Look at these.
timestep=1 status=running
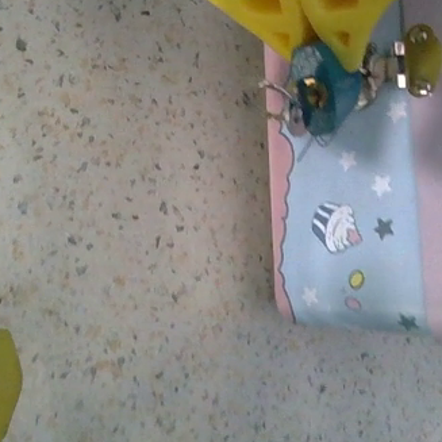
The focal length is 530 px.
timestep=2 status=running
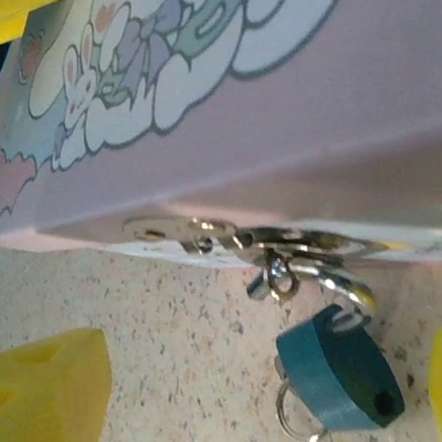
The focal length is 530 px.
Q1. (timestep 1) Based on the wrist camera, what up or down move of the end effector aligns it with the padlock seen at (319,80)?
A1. Estimate: 3.0 cm up.

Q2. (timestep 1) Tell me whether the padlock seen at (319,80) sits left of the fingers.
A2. Nope.

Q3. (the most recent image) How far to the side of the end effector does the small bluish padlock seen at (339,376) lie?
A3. Approximately 1.4 cm right.

